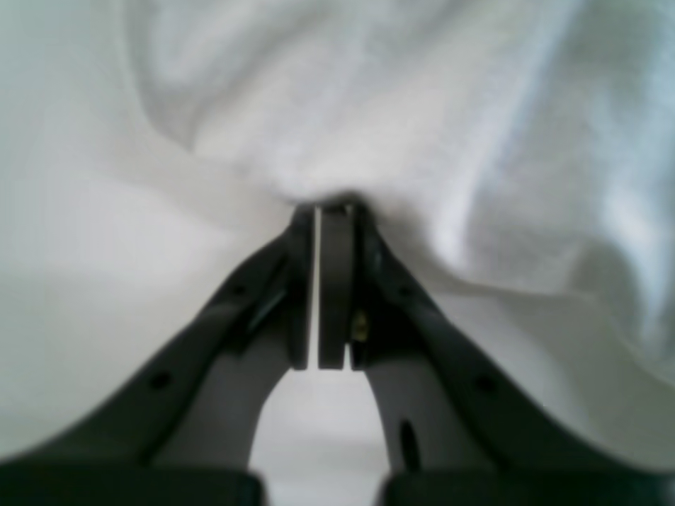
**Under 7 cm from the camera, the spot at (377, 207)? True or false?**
false

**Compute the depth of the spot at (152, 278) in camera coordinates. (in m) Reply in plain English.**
The z-distance from the camera to the spot at (152, 278) is 0.134 m.

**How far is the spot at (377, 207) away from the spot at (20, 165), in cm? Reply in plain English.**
As the crow flies, the spot at (377, 207) to the spot at (20, 165) is 13.2 cm.

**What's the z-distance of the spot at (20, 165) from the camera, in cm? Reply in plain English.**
From the viewpoint of this photo, the spot at (20, 165) is 13.7 cm away.

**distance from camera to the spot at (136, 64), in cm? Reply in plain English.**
From the lens, the spot at (136, 64) is about 12.0 cm away.

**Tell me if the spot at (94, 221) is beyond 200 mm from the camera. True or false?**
false

